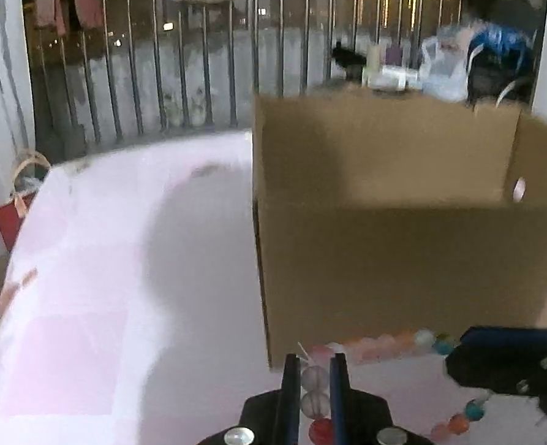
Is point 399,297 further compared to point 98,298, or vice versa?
point 98,298

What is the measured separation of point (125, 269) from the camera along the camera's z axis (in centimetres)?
30.8

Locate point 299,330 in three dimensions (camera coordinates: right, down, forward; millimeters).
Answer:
(14, 60, 205)

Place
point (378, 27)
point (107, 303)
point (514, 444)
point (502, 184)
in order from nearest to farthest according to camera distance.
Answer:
point (514, 444) → point (107, 303) → point (502, 184) → point (378, 27)

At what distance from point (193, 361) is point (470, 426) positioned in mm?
171

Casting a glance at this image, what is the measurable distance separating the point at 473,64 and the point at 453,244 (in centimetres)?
173.6

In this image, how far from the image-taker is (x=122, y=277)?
29.9cm

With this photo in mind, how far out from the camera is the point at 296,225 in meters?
0.17

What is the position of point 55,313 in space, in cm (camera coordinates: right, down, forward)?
(-17.9, 6.6, 26.4)

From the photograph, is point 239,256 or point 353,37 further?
point 353,37

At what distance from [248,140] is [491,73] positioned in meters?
1.50

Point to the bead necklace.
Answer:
(316, 405)

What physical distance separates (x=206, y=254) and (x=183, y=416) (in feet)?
0.51

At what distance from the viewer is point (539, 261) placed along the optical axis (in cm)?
18.7

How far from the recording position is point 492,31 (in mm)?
1387

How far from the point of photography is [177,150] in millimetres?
551

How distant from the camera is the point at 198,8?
1.95m

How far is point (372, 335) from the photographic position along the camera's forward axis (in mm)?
211
